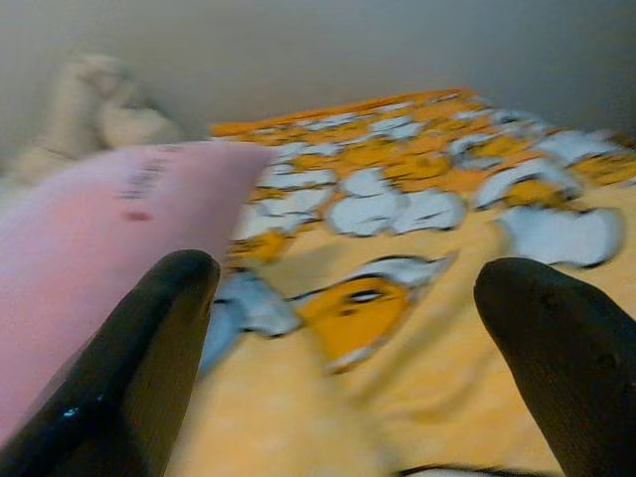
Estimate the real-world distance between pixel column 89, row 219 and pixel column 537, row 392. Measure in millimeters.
257

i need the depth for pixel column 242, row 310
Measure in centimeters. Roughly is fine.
31

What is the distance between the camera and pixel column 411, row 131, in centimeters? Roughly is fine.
90

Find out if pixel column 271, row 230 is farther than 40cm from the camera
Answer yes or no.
Yes

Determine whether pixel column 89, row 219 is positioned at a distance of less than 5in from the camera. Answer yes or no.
No

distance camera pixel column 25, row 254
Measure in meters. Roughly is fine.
0.23

